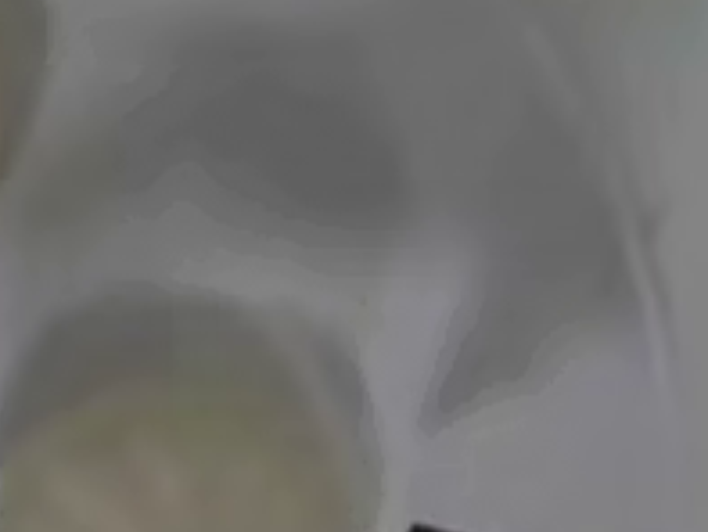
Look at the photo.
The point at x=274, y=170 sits 10.2 inches from the camera.
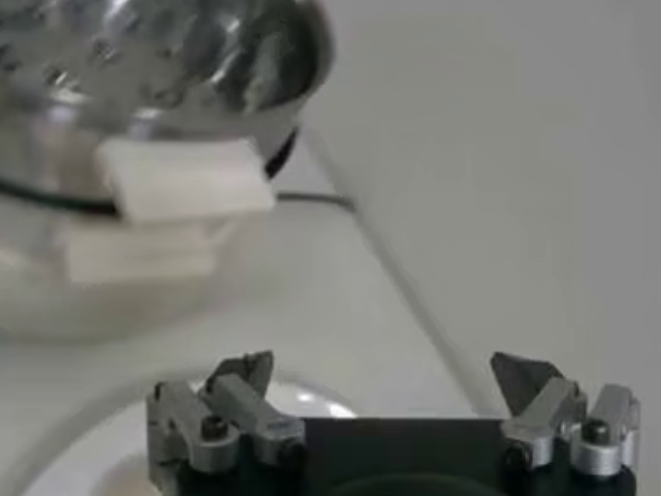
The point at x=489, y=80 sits 20.6 inches from the camera.
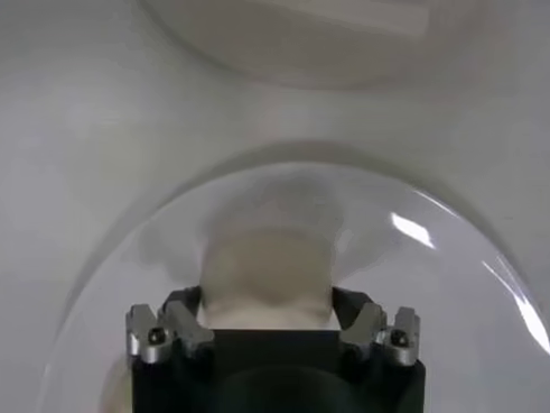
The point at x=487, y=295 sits 9.9 inches from the camera.
